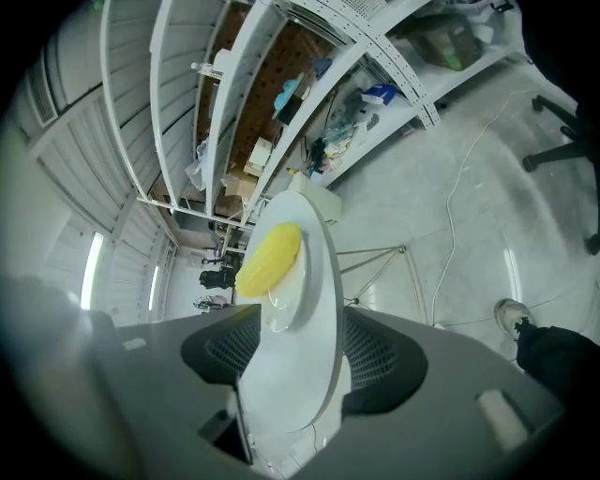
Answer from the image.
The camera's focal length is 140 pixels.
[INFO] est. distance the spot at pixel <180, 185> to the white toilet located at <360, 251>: Not in this picture.
